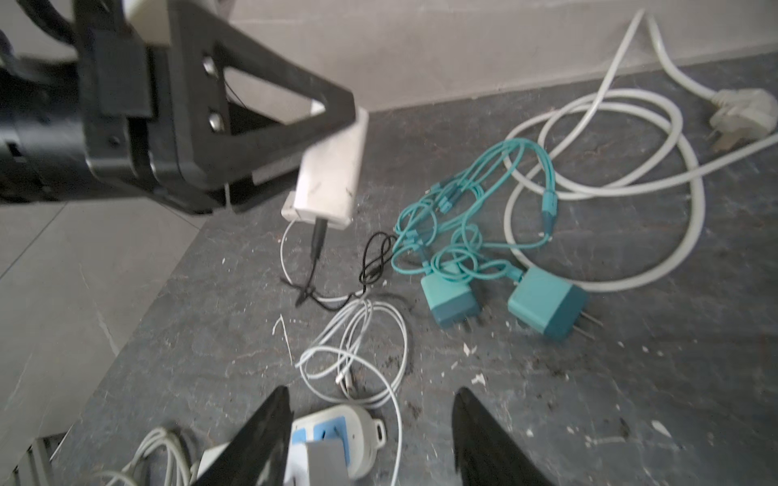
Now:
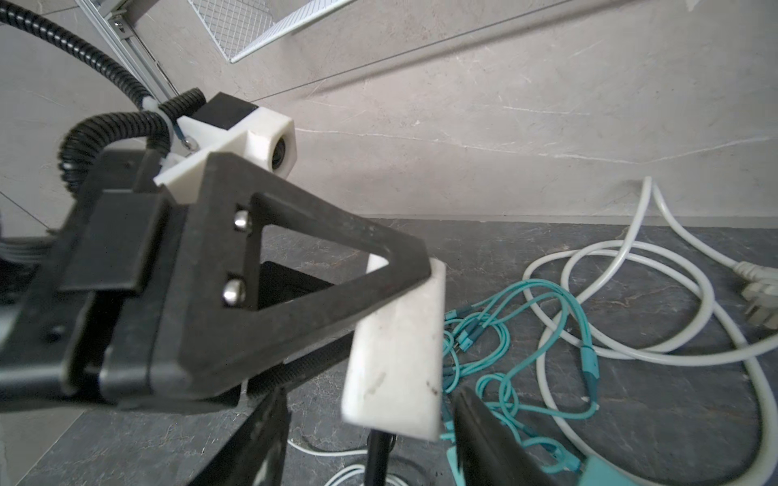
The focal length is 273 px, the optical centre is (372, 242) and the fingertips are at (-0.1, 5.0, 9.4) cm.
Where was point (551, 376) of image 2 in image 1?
[516, 221]
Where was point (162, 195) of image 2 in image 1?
[140, 40]
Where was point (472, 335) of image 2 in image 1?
[451, 199]
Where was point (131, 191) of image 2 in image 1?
[116, 34]
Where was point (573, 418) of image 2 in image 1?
[527, 248]
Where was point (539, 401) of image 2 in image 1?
[502, 240]
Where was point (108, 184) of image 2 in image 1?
[94, 25]
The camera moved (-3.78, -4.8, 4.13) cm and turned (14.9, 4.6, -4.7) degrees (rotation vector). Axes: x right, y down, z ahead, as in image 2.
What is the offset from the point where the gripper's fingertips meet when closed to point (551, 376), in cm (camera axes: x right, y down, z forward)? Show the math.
In image 1: (516, 221)
Lens distortion: small, but non-square pixels can throw off triangulation
Depth ~ 24.7 cm
Right of the camera ~ 16.3 cm
Down from the camera ~ 11.4 cm
Offset = (right, down, depth) - fingertips = (16.3, 11.4, 24.7) - (-0.1, 5.0, 9.4) = (16.4, 6.4, 15.3) cm
Would the fingertips close on that exact spot? no
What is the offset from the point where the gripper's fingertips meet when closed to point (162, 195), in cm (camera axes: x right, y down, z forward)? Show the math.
In image 1: (140, 40)
Lens distortion: small, but non-square pixels can throw off triangulation
Depth ~ 7.5 cm
Right of the camera = (x - centre x) * depth / focal length = (162 - 372) * 7.5 / 273 = -5.8 cm
Down from the camera = (y - centre y) * depth / focal length = (195 - 242) * 7.5 / 273 = -1.3 cm
Offset = (right, down, depth) - fingertips = (-5.8, -1.3, 7.5) - (-0.1, 5.0, 9.4) = (-5.7, -6.3, -1.9) cm
Would the fingertips close on that exact spot? no
